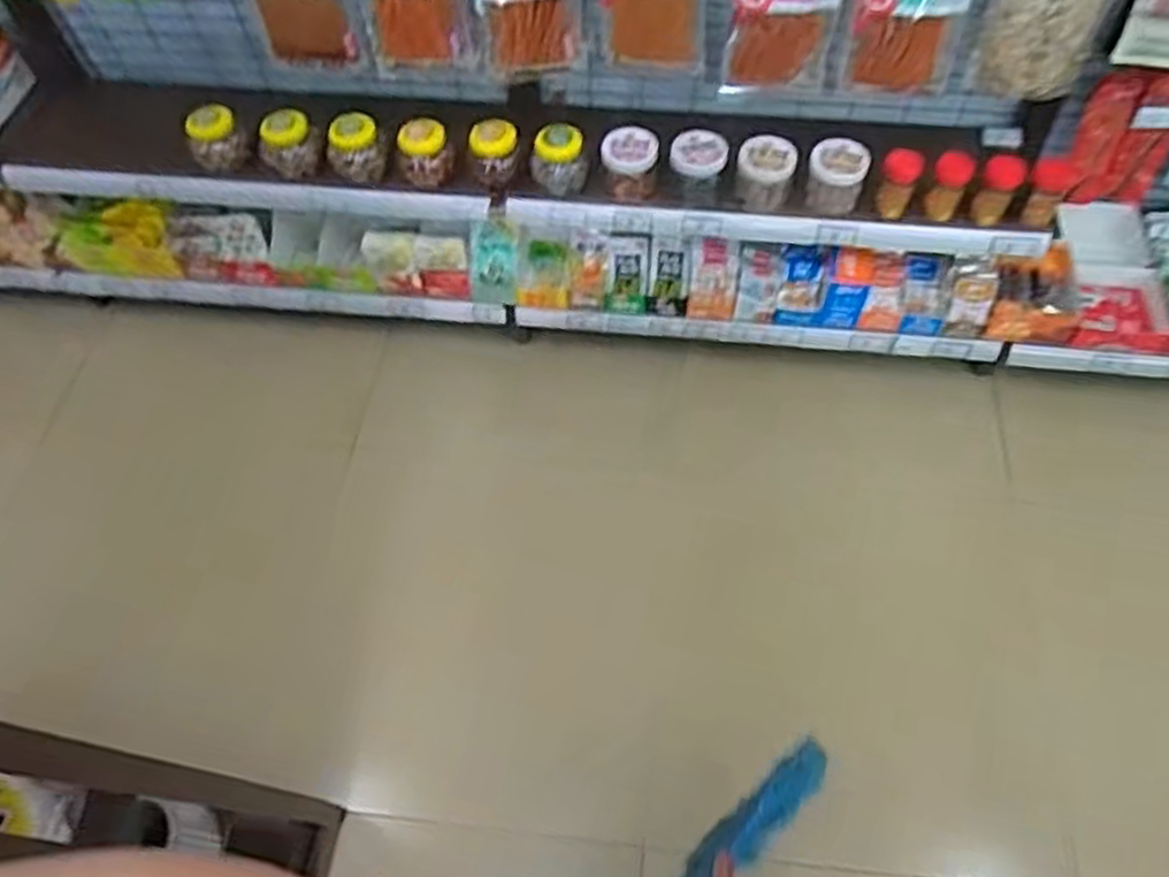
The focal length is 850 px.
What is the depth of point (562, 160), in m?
1.327
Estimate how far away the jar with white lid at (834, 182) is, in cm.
136.3
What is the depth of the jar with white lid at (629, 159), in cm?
137.7
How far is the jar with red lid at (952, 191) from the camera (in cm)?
132.3
